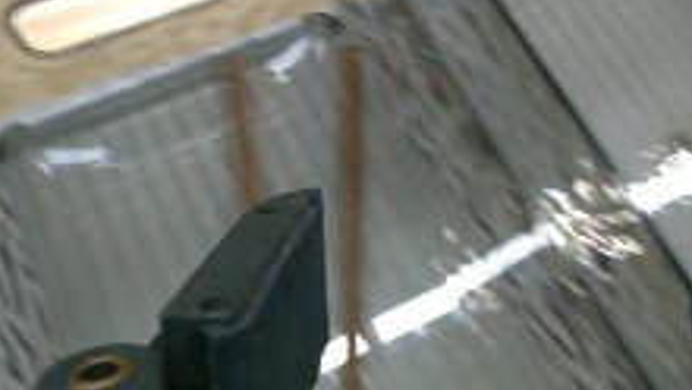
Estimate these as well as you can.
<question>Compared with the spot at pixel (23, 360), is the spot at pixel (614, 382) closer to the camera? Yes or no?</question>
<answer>yes</answer>
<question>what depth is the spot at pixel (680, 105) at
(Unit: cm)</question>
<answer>about 28.6 centimeters</answer>
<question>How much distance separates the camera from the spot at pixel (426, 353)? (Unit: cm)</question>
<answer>about 24.9 centimeters</answer>
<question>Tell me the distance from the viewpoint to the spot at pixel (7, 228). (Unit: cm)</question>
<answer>about 27.1 centimeters</answer>
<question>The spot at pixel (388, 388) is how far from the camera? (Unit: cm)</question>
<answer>about 24.5 centimeters</answer>
